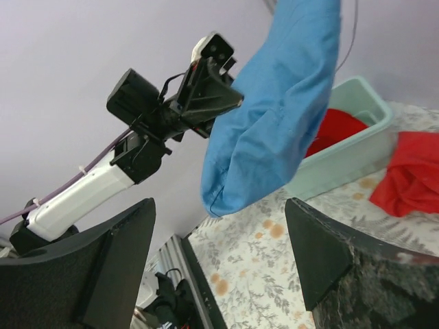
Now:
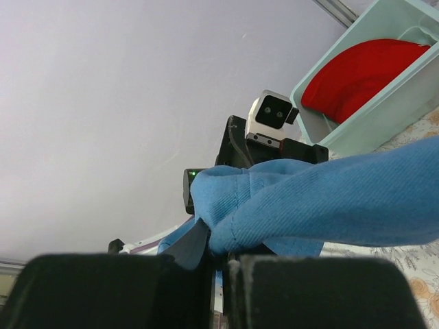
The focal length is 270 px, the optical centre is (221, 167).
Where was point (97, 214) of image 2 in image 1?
[38, 175]
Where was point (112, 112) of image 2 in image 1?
[96, 83]
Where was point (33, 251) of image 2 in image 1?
out of view
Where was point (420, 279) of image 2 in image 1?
hidden
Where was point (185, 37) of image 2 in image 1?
[189, 47]
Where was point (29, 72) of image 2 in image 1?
[30, 13]
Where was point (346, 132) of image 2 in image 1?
[297, 171]
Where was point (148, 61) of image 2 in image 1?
[149, 53]
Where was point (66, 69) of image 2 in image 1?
[69, 27]
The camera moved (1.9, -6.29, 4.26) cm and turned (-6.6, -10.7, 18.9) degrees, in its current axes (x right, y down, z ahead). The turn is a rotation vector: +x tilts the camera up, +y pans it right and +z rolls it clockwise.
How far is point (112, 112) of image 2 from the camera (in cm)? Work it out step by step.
In image 1: (96, 83)
Lens distortion: small
Corrected for the turn = (96, 83) rotated by (6.6, 10.7, -18.9) degrees = (125, 92)
Shift in y = 92 - 112 = -20 px
Pixels from centre = 92 - 167 = -75 px
Depth = (focal length · move down - pixels from centre · move ahead) / shift = (270 · (-6.29) - (-75) · 4.26) / (-20) = (-1698.3 - (-319.5)) / (-20) = -1378.8 / (-20) = 68.9 cm
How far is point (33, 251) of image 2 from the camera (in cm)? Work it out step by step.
In image 1: out of view, so can't triangulate
Depth by eye ≈ 78.3 cm
